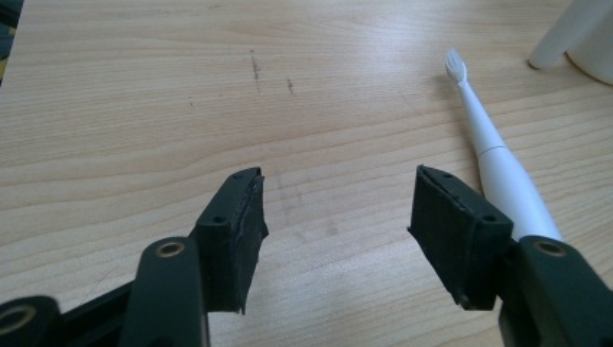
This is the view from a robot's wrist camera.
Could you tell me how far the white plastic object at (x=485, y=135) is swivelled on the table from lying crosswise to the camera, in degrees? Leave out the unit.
83

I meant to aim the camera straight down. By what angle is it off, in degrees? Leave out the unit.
31

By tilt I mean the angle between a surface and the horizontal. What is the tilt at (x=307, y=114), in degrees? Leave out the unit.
0

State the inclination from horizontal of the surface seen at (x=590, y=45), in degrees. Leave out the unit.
90

